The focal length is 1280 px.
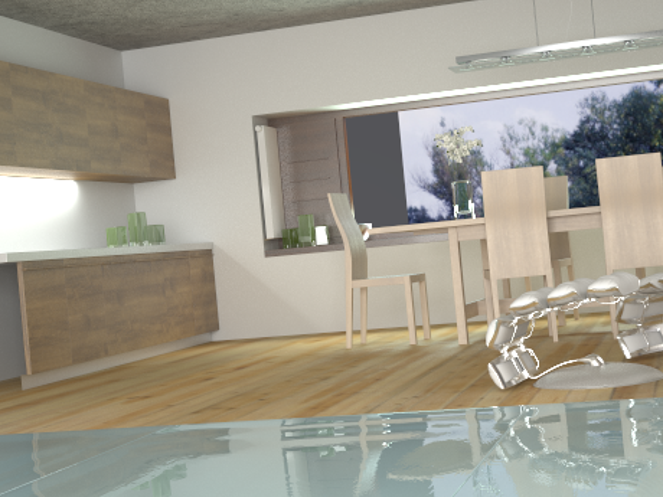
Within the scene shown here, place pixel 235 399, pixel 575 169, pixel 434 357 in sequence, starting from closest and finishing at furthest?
1. pixel 235 399
2. pixel 434 357
3. pixel 575 169

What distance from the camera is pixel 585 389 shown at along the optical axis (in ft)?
16.6

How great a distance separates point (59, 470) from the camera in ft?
13.9

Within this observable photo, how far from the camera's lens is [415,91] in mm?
9904

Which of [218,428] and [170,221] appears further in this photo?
[170,221]

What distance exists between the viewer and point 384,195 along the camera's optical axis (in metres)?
10.4

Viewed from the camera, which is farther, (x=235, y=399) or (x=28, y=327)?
(x=28, y=327)

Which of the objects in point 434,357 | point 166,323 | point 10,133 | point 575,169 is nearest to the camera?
point 434,357

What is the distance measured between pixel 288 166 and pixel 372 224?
0.85 meters

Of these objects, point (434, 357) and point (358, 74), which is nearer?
point (434, 357)

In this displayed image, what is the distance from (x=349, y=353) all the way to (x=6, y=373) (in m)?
2.29

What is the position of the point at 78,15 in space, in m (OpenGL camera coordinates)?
(-1.77, 1.63, -8.91)

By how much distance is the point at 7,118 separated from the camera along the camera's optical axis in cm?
790

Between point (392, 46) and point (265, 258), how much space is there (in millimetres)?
1961

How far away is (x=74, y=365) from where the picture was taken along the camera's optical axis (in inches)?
317

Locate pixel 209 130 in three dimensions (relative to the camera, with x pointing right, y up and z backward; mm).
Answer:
(-989, 961, -10362)

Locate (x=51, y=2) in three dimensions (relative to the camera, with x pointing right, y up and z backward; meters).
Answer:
(-1.85, 1.63, -8.41)

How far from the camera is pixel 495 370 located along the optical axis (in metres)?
5.21

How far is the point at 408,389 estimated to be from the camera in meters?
5.64

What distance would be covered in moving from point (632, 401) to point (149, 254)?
517 centimetres

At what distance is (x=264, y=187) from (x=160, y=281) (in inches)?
54.8

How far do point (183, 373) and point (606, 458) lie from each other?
433 cm

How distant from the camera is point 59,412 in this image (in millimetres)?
6016
